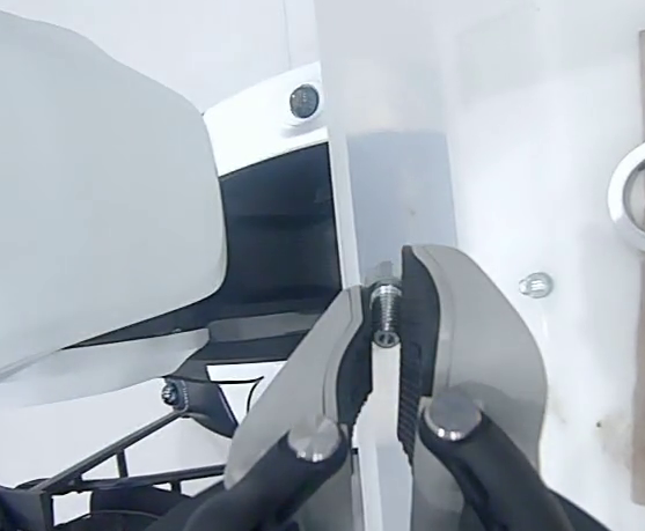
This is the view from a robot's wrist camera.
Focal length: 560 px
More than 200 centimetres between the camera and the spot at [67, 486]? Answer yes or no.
No
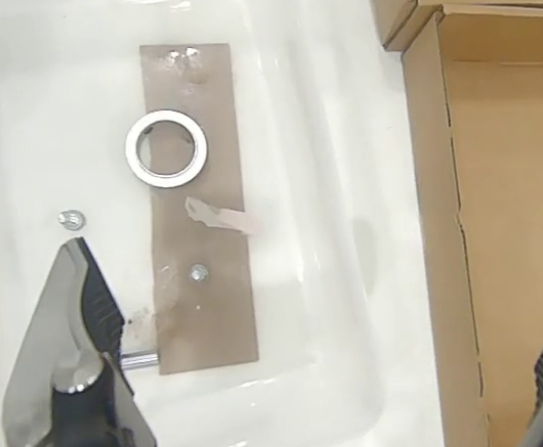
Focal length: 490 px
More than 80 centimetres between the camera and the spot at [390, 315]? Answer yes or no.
No
